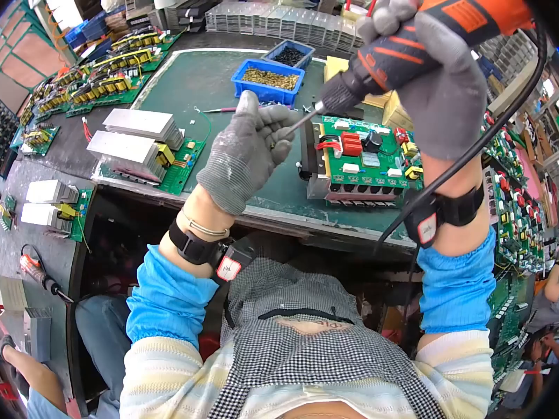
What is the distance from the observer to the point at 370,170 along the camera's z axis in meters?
0.298

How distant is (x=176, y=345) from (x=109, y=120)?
42.8 centimetres

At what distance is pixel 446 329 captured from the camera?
0.166m

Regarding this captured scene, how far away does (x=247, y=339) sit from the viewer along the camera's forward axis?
0.229 m

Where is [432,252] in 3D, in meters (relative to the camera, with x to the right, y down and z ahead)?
(0.201, 0.057, 0.225)

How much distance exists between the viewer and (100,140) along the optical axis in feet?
0.941

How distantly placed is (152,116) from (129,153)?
0.269ft

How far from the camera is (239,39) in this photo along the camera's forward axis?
53.9 cm

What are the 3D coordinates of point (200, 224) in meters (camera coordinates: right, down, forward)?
(-0.089, 0.017, 0.230)

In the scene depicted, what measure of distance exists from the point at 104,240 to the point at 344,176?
0.999 metres

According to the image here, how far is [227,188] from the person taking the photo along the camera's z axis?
0.714 ft

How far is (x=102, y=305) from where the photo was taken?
0.348 meters

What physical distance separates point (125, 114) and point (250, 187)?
0.325 metres

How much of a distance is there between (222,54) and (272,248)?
1.966ft

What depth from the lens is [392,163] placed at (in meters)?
0.311

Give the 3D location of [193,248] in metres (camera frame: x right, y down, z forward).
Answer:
(-0.099, 0.046, 0.230)

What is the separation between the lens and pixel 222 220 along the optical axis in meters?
0.246
